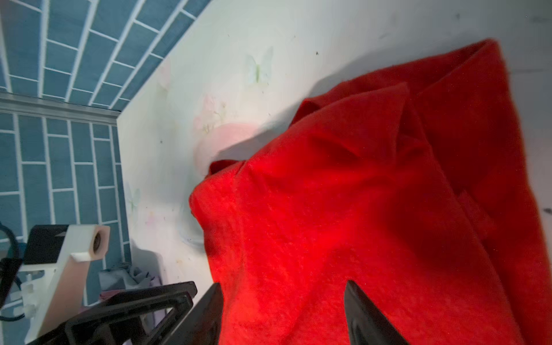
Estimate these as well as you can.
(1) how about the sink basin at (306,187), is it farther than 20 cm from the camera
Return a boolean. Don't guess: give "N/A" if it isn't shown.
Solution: N/A
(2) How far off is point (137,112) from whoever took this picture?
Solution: About 42.7 cm
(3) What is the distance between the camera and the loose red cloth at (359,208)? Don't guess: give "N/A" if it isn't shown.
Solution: About 12.6 cm
